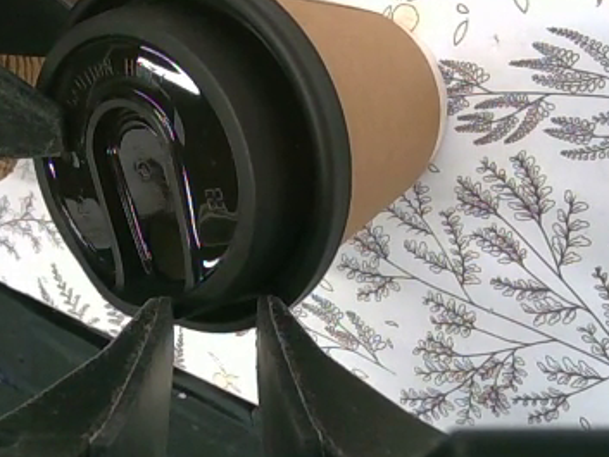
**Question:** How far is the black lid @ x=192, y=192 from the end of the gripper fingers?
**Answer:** 27 mm

